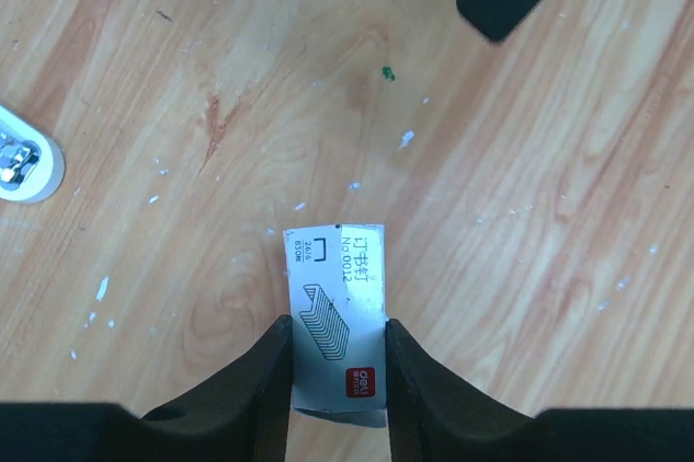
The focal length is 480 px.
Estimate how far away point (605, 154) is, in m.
0.172
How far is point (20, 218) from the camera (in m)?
0.176
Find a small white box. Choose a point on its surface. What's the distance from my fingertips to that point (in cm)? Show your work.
Where the fingertips would meet: pixel (339, 326), depth ~ 14.9 cm
Small white box: pixel (333, 287), depth ~ 13.7 cm
Forward = object depth - fingertip depth = 13.7 - 14.9 = -1.2 cm
Right of the fingertips ~ -0.2 cm
Down from the fingertips ~ -1.3 cm
Distance = sqrt(forward**2 + right**2 + down**2) = sqrt((-1.2)**2 + (-0.2)**2 + (-1.3)**2) = 1.8 cm
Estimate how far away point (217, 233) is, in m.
0.174
